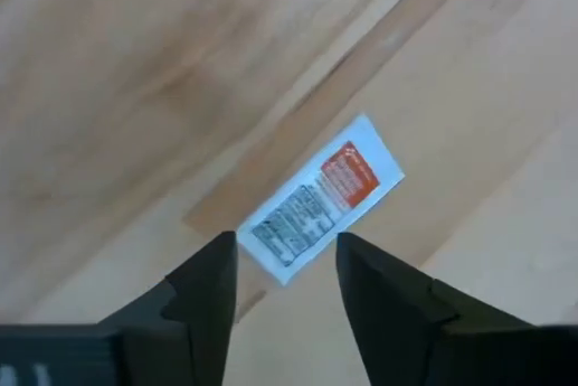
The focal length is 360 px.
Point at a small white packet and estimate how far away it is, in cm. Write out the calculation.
Position in the image: (350, 175)
Edge pixels: (256, 259), (383, 145)
Apparent size = √((383 - 256)² + (259 - 145)²) = 171 px
True size ≈ 6.1 cm
Depth = focal length · true size / apparent size = 360 · 6.1 / 171 = 12.8 cm
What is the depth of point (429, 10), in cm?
12.0
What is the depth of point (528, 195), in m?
0.149
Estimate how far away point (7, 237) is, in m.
0.107
